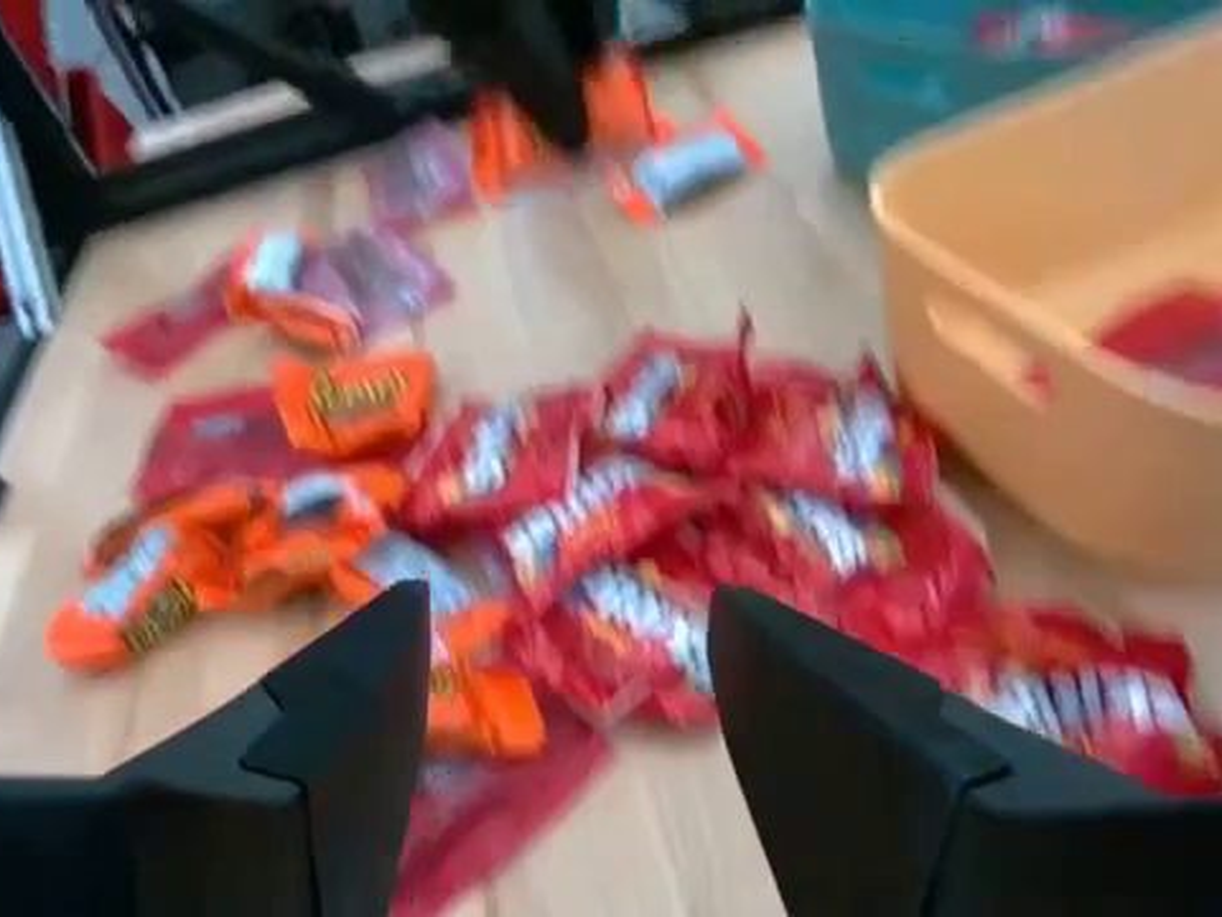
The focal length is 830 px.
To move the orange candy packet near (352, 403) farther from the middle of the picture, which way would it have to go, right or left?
left
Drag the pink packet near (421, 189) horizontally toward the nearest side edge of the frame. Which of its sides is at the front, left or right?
left
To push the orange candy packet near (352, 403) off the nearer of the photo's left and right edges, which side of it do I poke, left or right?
right
